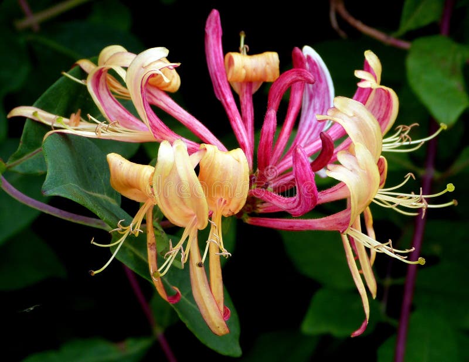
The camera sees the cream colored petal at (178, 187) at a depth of 11.5 cm.
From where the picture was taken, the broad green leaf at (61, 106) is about 14.4 cm away.
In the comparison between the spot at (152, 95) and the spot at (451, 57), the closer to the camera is the spot at (152, 95).
